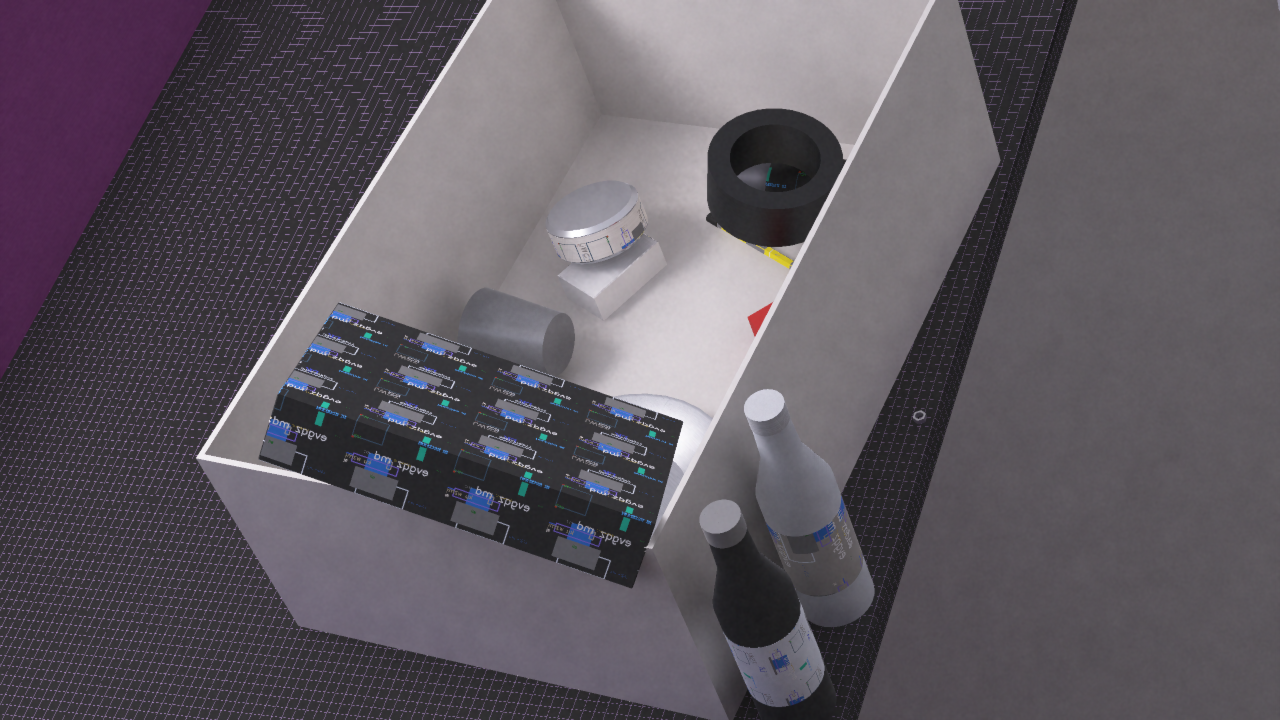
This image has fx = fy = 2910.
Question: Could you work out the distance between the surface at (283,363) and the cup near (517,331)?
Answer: Around 0.23 meters.

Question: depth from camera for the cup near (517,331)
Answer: Around 2.44 meters.

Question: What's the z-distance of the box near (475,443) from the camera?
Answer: Around 2.07 meters.

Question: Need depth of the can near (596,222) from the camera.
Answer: Around 2.48 meters.

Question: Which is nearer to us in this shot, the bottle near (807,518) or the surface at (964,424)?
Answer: The bottle near (807,518).

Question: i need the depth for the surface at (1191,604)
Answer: Around 3.16 meters.

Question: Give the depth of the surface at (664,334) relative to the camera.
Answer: Around 2.49 meters.

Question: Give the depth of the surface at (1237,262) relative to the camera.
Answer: Around 3.46 meters.

